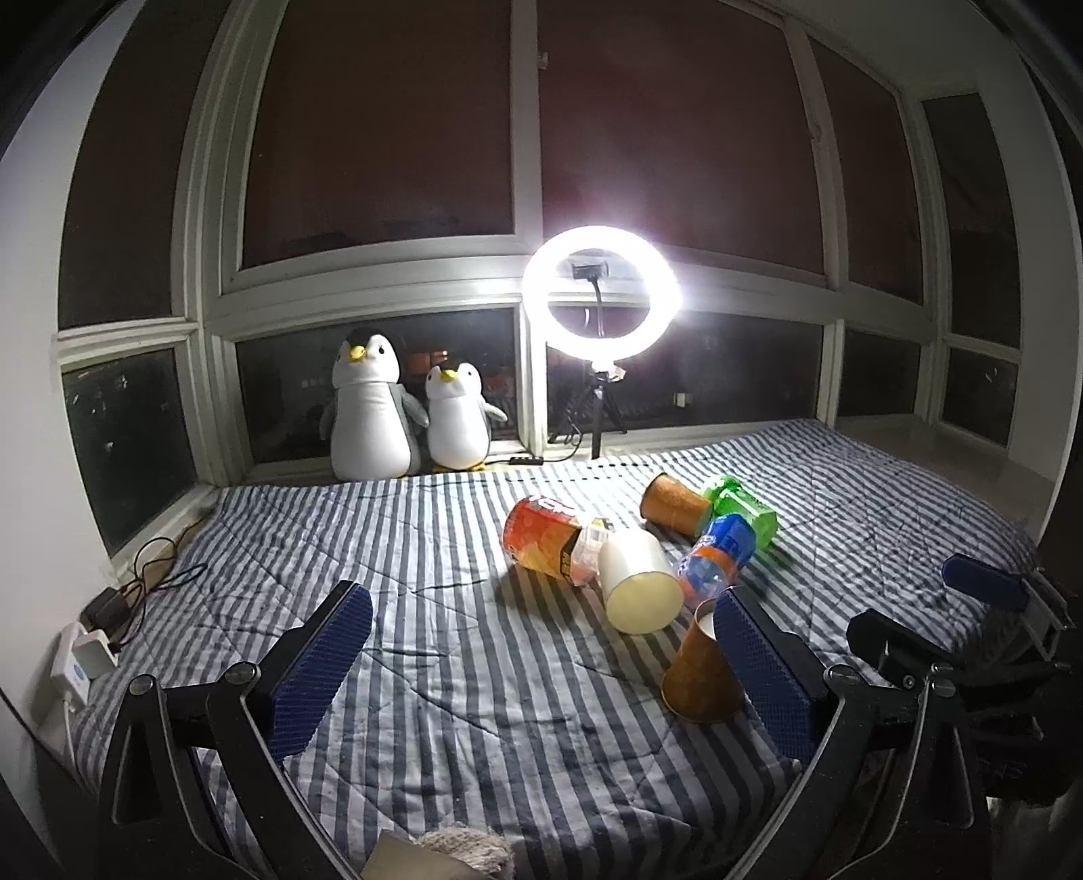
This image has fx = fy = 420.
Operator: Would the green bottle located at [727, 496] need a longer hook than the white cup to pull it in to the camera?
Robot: Yes.
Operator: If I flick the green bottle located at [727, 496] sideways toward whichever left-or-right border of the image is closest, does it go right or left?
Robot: Right.
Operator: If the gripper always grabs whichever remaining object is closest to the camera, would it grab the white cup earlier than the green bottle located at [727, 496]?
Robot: Yes.
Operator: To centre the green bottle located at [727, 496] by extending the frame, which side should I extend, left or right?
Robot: Right.
